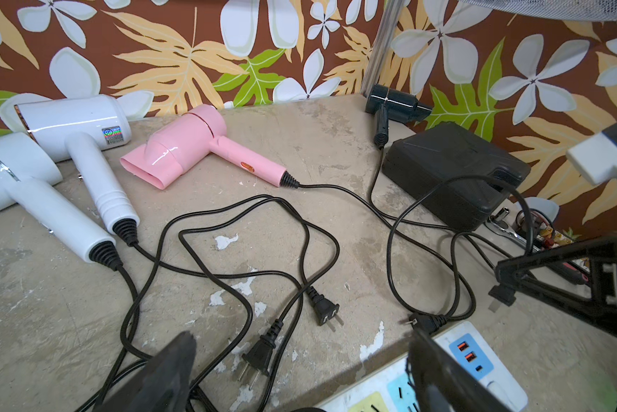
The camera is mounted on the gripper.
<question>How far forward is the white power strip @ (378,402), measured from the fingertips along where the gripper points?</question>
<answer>around 51 millimeters</answer>
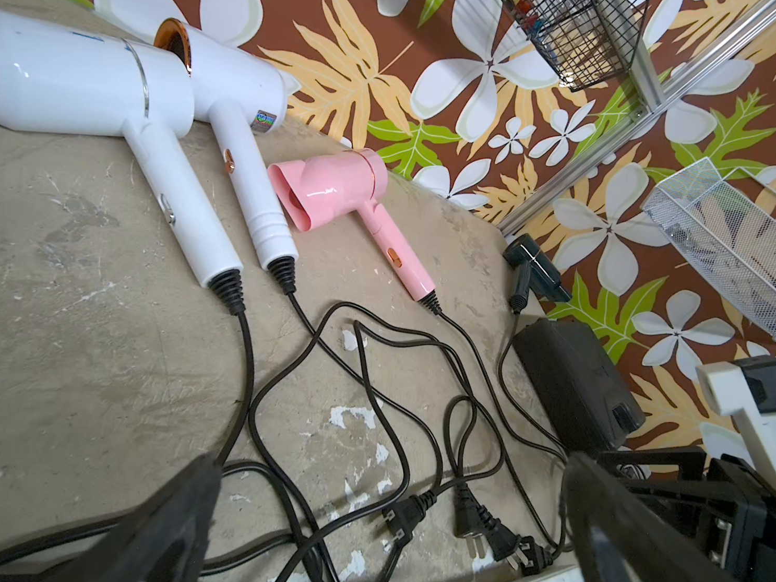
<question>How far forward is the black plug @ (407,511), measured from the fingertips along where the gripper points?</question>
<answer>around 99 millimeters</answer>
